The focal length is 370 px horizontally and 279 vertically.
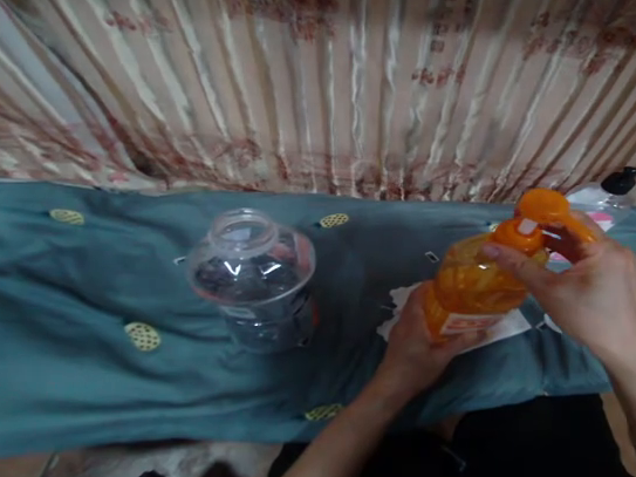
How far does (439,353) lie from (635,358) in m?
0.190

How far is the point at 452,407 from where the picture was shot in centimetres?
38.3

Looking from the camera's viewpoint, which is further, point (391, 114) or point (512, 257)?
point (391, 114)

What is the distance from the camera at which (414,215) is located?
1.755 ft

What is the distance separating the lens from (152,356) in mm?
442

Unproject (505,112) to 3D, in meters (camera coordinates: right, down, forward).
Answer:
(0.416, -0.379, 0.746)

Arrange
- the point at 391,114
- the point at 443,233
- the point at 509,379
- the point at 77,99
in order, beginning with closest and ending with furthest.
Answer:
the point at 509,379 → the point at 443,233 → the point at 391,114 → the point at 77,99

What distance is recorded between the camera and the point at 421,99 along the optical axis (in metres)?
0.749

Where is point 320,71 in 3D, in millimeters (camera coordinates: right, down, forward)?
(5, -452, 758)

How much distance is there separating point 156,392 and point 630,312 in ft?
1.326

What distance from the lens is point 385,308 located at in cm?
44.8

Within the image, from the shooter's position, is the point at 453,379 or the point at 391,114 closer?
the point at 453,379

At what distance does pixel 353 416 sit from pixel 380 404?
0.024 m

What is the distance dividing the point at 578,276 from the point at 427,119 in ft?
2.308

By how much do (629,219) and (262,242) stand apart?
59.5 cm

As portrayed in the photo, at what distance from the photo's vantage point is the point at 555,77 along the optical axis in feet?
2.080

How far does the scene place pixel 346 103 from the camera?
2.640 feet

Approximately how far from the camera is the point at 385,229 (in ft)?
1.704

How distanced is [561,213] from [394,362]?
24.7cm

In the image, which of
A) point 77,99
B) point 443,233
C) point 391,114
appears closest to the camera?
point 443,233

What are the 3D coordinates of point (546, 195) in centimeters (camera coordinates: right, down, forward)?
(13.2, -3.3, 19.2)

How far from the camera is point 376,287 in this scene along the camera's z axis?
467 millimetres
